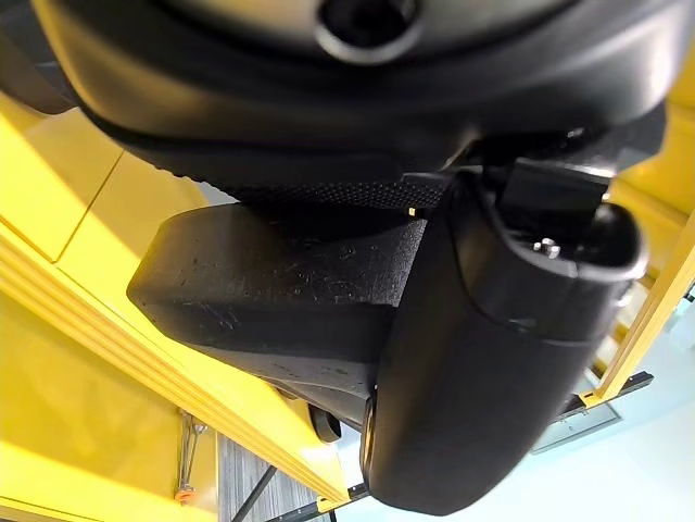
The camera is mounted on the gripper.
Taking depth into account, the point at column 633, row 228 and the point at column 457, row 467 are 2.6 inches apart.
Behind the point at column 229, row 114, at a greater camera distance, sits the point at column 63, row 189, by 10.8 inches.
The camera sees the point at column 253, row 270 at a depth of 3.8 inches.
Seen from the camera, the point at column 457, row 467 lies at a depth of 3.2 inches.
